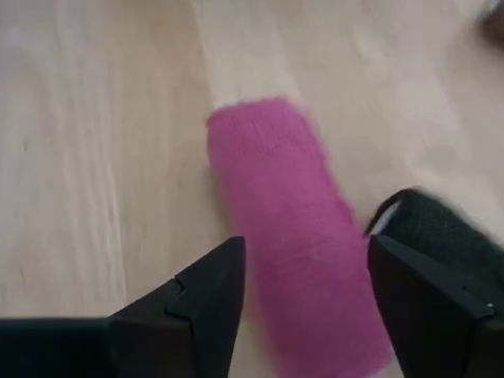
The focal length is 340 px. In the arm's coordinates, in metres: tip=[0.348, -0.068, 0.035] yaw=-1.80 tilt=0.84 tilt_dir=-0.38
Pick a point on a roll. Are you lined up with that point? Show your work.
Roll: pixel (282, 210)
Spot straight below the gripper: (300, 256)
Gap right in the picture ≈ -0.006 m
Gap up in the picture ≈ 0.016 m
Picture right, in the arm's axes = (cos(yaw), sin(yaw)) = (cos(-1.80), sin(-1.80)) = (-0.227, -0.974)
Picture up, in the arm's axes = (-sin(yaw), cos(yaw)) = (0.974, -0.227)
Move = gap right × picture right + gap up × picture up = -0.006 × (-0.227, -0.974) + 0.016 × (0.974, -0.227) = (0.017, 0.002) m
Target = tip + move = (0.348, -0.068) + (0.017, 0.002) = (0.365, -0.066) m
Length of the move = √(0.017² + 0.002²) = 0.017 m
Lined up (within 0.02 m)? 0.017 < 0.02, so yes
